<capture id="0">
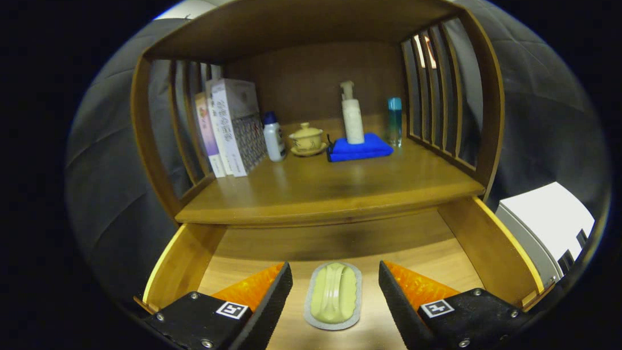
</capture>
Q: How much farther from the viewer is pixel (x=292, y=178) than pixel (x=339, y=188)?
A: ~2.7 inches
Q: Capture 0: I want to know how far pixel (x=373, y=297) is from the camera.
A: ~7.4 inches
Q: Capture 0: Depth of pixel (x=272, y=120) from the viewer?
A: ~16.9 inches
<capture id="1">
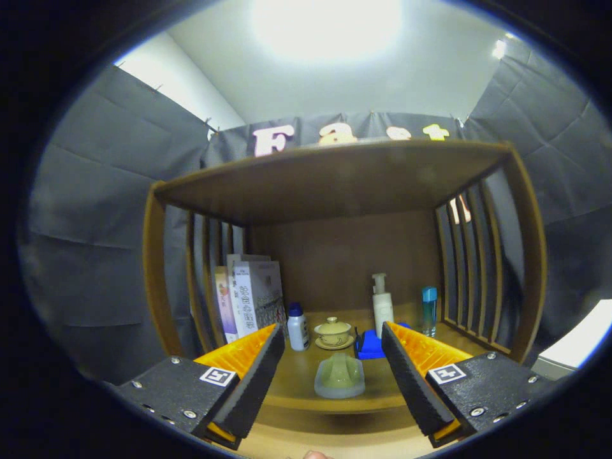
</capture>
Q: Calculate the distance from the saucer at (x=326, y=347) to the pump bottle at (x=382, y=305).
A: ~6.8 inches
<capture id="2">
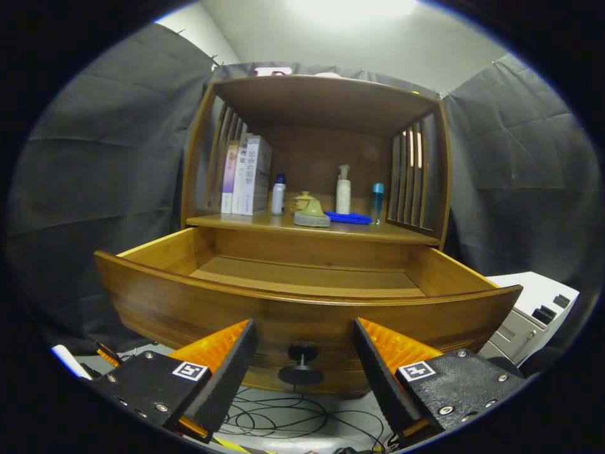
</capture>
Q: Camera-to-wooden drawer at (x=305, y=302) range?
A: ~5.4 inches
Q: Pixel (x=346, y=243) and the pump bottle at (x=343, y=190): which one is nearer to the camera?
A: Pixel (x=346, y=243)
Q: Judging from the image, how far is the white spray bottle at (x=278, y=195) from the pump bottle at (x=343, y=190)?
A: ~7.8 inches
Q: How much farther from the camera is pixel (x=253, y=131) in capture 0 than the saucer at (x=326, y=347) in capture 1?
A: 2.7 inches
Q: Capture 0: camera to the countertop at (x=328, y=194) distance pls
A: ~10.9 inches
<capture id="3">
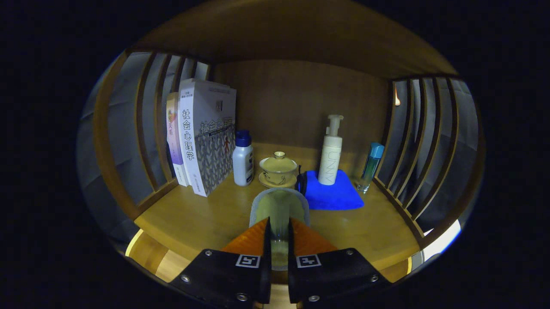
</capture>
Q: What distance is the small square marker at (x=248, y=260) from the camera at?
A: ~2.5 inches
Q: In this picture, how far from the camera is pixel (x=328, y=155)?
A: ~12.1 inches
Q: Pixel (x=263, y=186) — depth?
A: ~12.6 inches
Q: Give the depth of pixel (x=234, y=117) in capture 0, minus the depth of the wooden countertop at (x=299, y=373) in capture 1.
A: 2.7 inches
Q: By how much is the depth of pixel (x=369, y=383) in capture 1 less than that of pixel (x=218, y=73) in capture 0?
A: 7.5 inches
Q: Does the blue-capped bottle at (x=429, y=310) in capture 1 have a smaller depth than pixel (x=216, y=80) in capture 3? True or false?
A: False
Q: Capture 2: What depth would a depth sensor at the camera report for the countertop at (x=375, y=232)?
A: ~16.1 inches
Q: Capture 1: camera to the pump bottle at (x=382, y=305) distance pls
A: ~16.8 inches
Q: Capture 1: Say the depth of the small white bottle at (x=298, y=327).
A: ~16.3 inches
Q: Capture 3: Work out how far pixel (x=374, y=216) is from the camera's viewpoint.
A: ~8.7 inches
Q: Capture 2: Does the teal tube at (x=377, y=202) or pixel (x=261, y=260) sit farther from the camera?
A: The teal tube at (x=377, y=202)
